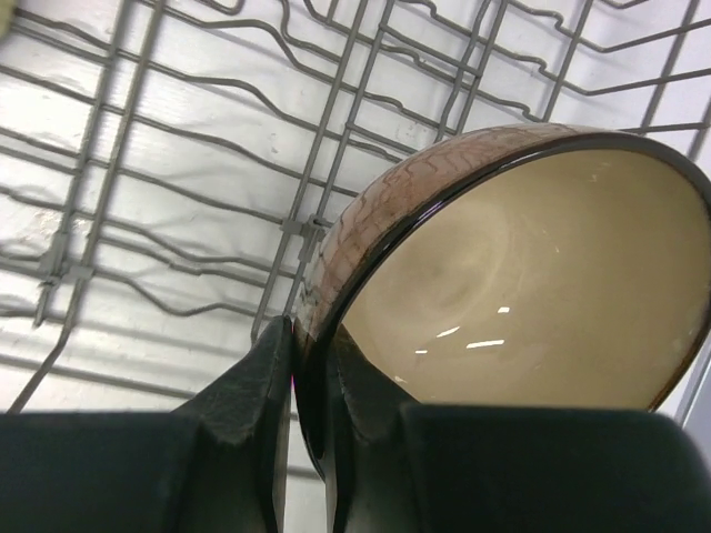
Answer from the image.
### Say the depth of the point at (30, 332). [mm] No need to be exact.
250 mm

### For this image, determine the depth of the point at (656, 180). [mm] No need to be exact.
135 mm

### What's the z-distance of the brown bowl at (526, 289) from the camera, in mm? No need to be exact.
188 mm

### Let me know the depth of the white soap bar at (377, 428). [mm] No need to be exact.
I can't find the white soap bar in this picture.

